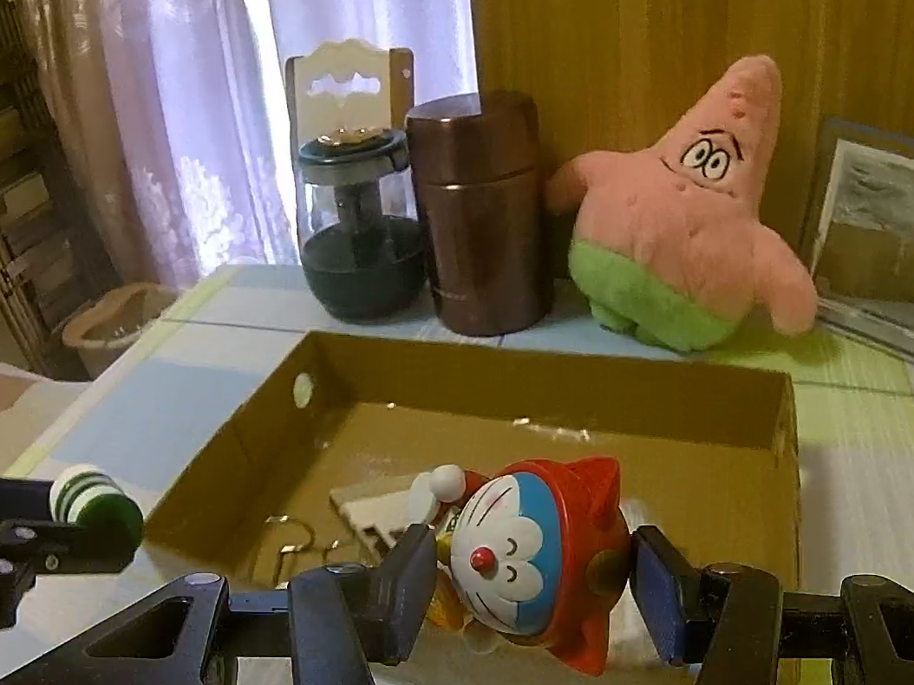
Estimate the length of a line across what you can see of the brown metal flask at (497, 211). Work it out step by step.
Physical size ≈ 10.0 cm
Edges: (421, 222), (542, 206)
Size in the image = √((542 - 421)² + (222 - 206)²) = 122 px
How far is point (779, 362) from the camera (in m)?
0.497
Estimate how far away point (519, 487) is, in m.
0.131
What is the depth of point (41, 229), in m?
1.702
